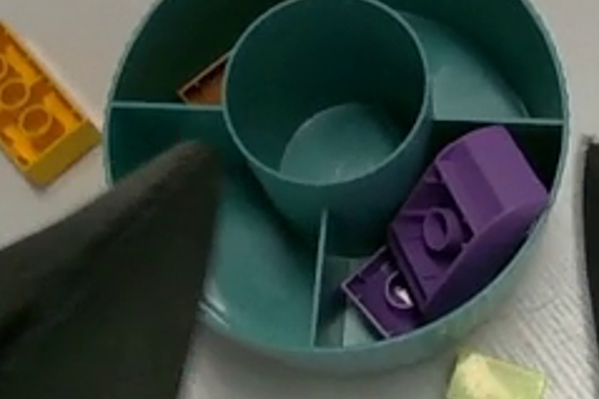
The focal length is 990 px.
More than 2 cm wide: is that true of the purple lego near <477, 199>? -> yep
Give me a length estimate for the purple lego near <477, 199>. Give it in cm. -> 5.4
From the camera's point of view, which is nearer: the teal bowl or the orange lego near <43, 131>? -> teal bowl
